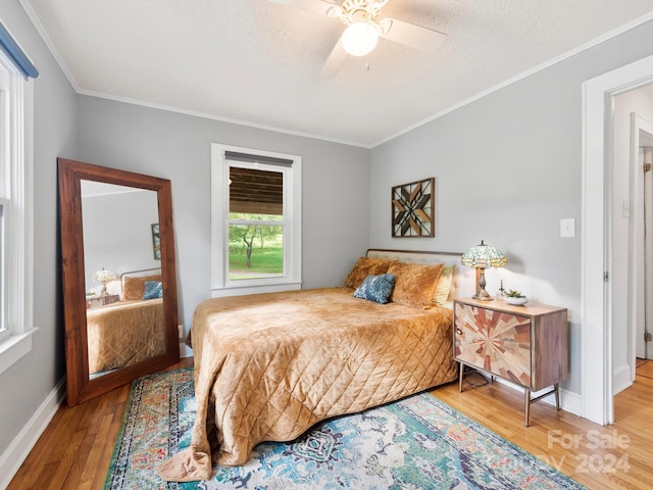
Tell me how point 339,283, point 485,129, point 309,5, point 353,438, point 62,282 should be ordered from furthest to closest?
point 339,283, point 485,129, point 62,282, point 353,438, point 309,5

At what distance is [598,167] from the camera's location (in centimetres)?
193

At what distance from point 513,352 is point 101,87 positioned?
376 cm

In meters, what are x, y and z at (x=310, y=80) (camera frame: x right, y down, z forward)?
(-0.13, -1.31, 2.44)

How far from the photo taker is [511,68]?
2279 millimetres

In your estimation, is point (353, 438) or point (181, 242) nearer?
point (353, 438)

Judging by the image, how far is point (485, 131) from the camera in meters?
2.65

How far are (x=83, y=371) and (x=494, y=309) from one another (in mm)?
2932

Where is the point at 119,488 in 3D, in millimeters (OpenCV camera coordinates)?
(-962, 1132, 1426)

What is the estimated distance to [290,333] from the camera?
1.94 meters

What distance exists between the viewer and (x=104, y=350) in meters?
2.38

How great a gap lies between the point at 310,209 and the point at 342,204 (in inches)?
18.1

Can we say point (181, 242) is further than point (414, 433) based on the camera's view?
Yes

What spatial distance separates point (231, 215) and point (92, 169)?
1273 mm

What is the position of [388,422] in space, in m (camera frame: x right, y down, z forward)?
(0.40, 1.14, 1.97)

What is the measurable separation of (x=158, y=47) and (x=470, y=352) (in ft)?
9.97

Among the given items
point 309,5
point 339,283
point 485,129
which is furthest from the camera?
point 339,283

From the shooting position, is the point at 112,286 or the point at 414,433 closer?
the point at 414,433

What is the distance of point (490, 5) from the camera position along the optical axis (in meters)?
1.66

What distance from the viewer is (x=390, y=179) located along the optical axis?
12.3 feet

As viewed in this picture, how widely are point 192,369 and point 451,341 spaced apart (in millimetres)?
2274

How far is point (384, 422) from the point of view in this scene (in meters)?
1.97

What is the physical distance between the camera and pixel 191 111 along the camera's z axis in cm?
304
